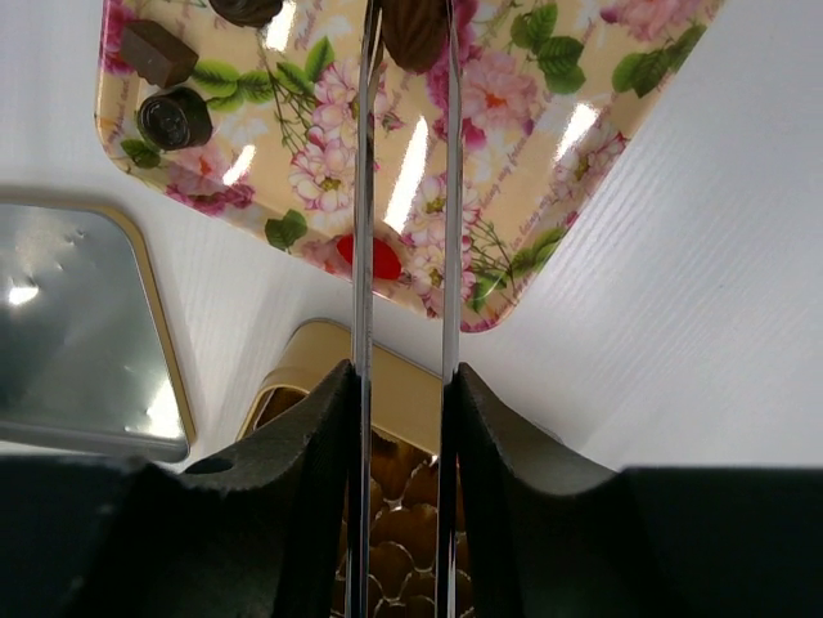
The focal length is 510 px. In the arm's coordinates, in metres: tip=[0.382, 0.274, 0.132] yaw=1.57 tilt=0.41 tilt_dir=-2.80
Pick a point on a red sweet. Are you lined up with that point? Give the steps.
Red sweet: pixel (387, 263)
Going straight down, the gripper lands at: (440, 240)
Error right in the picture ~ -0.024 m
Error up in the picture ~ -0.010 m
Picture right, in the arm's axes = (cos(yaw), sin(yaw)) = (cos(1.57), sin(1.57)) = (0.001, 1.000)
Picture up, in the arm's axes = (-sin(yaw), cos(yaw)) = (-1.000, 0.001)
Move = error right * picture right + error up * picture up = -0.024 * (0.001, 1.000) + (-0.010) * (-1.000, 0.001) = (0.010, -0.024) m
Target = tip + move = (0.382, 0.274) + (0.010, -0.024) = (0.392, 0.250) m
Distance to move = sqrt(0.010**2 + (-0.024)**2) = 0.026 m
Lined up (within 0.02 m)? 0.026 >= 0.02, so no
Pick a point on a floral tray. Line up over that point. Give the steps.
Floral tray: pixel (563, 76)
Going straight down, the gripper lands at: (440, 240)
Error right in the picture ~ 0.048 m
Error up in the picture ~ 0.074 m
Picture right, in the arm's axes = (cos(yaw), sin(yaw)) = (cos(1.57), sin(1.57)) = (0.001, 1.000)
Picture up, in the arm's axes = (-sin(yaw), cos(yaw)) = (-1.000, 0.001)
Move = error right * picture right + error up * picture up = 0.048 * (0.001, 1.000) + 0.074 * (-1.000, 0.001) = (-0.074, 0.048) m
Target = tip + move = (0.382, 0.274) + (-0.074, 0.048) = (0.308, 0.322) m
Distance to move = sqrt((-0.074)**2 + 0.048**2) = 0.088 m
Lined up already (within 0.02 m)? 0.088 >= 0.02, so no
